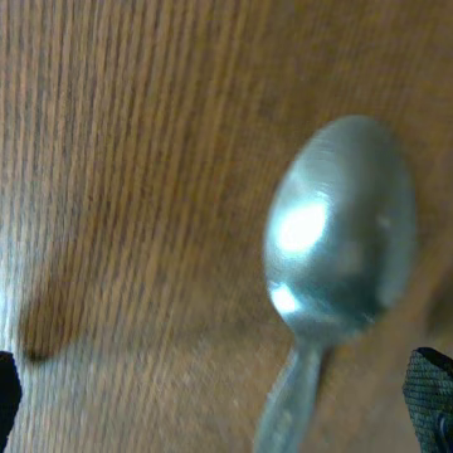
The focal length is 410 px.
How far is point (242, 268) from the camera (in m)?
0.094
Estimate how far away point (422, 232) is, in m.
0.093
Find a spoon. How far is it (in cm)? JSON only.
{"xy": [341, 238], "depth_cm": 8.6}
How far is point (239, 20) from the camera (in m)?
0.073
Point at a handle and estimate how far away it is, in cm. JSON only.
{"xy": [291, 402], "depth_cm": 11.2}
